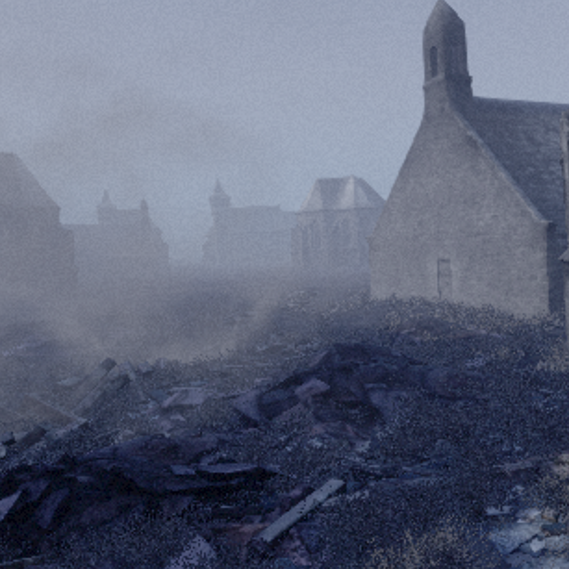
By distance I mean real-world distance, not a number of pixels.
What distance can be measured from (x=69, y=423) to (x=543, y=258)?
14.6 m

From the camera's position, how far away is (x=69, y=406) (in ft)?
38.7

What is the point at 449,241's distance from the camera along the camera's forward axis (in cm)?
2420

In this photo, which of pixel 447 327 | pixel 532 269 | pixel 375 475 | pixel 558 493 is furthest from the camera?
pixel 532 269

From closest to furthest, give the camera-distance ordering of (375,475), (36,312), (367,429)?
1. (375,475)
2. (367,429)
3. (36,312)

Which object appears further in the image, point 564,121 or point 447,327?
point 447,327

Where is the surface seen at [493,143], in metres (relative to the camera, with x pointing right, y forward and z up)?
(8.32, 22.10, 5.59)

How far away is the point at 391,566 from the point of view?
15.6ft

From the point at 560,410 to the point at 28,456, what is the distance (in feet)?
24.7

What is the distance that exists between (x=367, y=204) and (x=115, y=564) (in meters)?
73.9

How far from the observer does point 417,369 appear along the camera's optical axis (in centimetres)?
1110

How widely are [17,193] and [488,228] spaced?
4293 cm

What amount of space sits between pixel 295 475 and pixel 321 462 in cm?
44

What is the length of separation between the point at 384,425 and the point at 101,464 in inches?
151

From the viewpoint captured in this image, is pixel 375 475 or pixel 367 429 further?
pixel 367 429

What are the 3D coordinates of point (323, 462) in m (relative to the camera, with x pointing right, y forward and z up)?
(0.55, 7.60, -2.22)

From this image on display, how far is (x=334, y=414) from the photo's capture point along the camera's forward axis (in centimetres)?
961

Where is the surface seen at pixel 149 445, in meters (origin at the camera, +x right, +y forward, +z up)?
(-1.68, 8.44, -2.11)

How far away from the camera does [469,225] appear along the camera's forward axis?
884 inches

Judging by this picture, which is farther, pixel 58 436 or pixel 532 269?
pixel 532 269

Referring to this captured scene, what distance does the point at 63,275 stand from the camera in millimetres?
54684

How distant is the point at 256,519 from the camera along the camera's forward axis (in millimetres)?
6375

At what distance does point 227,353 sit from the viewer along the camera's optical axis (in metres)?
16.3
